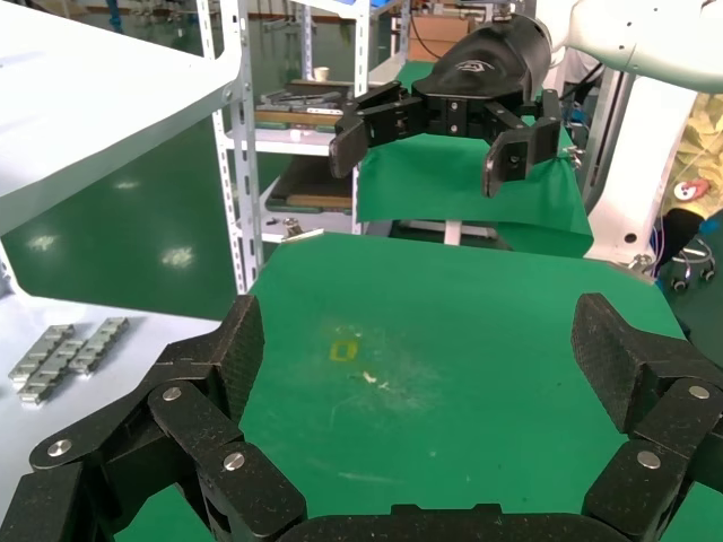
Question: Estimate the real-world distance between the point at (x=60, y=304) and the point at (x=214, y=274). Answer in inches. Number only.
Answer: 55.6

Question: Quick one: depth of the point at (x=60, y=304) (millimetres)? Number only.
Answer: 835

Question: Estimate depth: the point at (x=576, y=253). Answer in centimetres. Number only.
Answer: 136.3

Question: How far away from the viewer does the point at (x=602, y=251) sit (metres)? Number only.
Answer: 1.971

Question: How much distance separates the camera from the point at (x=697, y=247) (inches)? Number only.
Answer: 99.8

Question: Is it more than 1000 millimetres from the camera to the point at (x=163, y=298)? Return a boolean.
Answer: True

